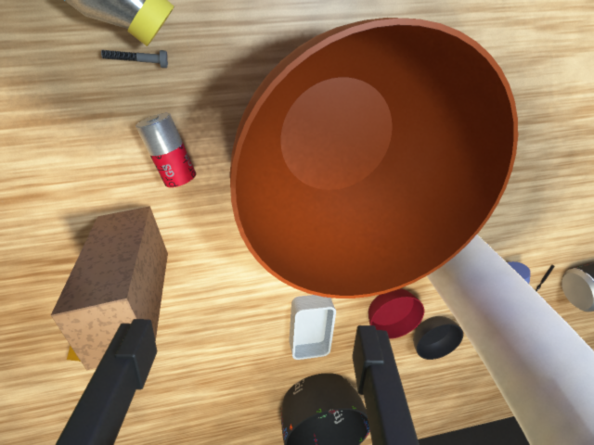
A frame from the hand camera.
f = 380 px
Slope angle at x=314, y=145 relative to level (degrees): 0 deg
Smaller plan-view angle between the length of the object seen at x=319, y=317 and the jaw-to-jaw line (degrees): 89 deg
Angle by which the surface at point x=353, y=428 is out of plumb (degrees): 4 deg
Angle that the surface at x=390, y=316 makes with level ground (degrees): 0 deg
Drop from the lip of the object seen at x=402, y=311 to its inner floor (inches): 0.7 inches
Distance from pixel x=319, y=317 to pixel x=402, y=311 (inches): 4.0 inches
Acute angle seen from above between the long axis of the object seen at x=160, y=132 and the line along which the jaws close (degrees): 73 deg
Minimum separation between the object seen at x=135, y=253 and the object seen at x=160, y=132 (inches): 1.2 inches
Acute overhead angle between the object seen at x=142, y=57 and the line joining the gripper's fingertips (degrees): 4 deg
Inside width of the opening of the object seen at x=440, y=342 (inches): 2.3 inches
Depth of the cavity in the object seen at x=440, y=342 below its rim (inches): 0.7 inches
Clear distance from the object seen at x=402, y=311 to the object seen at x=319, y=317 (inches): 1.7 inches
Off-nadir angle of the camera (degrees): 33 deg
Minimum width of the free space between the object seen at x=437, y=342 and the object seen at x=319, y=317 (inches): 4.4 inches
